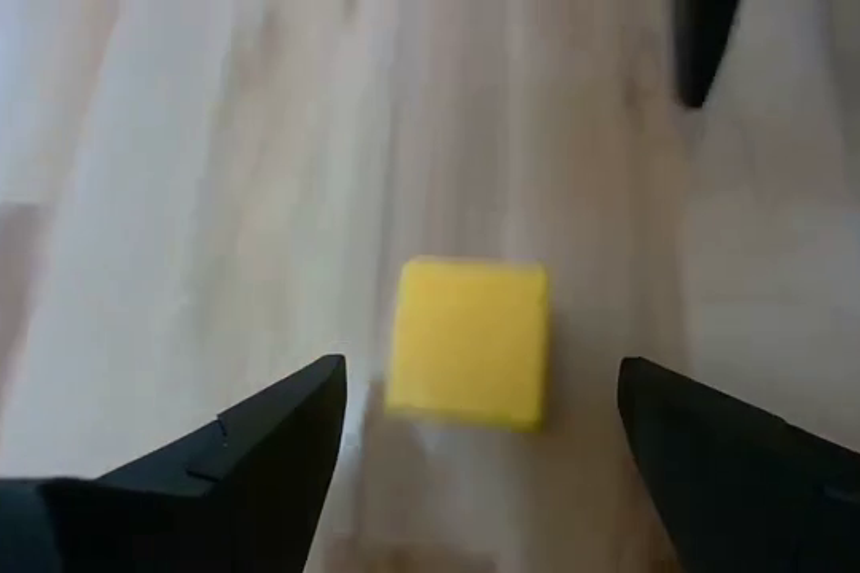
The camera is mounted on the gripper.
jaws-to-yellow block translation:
0.2 in left, then 0.5 in up, then 0.3 in back
